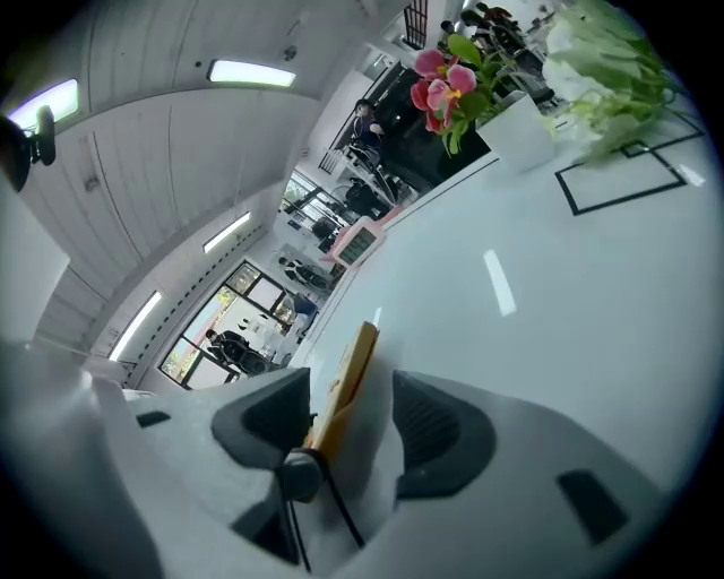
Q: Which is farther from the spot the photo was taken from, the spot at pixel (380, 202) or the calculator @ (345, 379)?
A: The spot at pixel (380, 202)
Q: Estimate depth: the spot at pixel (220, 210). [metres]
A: 2.339 m
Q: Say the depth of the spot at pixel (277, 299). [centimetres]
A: 439.6 cm
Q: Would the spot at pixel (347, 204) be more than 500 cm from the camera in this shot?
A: No
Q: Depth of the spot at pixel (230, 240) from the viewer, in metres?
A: 3.434 m
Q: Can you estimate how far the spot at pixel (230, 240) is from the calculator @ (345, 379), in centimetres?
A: 457.4 cm
